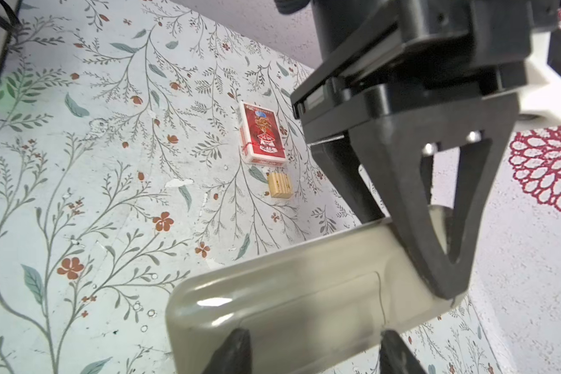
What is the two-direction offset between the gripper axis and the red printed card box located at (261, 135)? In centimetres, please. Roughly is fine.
7 cm left / 4 cm down
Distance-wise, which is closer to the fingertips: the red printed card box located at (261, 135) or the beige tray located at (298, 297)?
the beige tray
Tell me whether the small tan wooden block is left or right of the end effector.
left
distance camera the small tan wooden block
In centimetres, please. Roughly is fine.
39 cm
